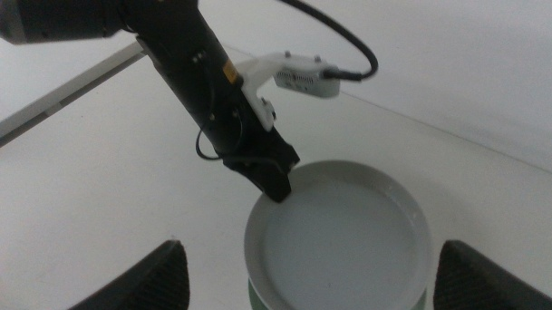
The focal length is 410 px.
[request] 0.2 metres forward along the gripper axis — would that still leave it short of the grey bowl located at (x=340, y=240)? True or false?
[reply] true
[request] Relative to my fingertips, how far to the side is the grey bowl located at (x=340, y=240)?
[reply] right 42 millimetres
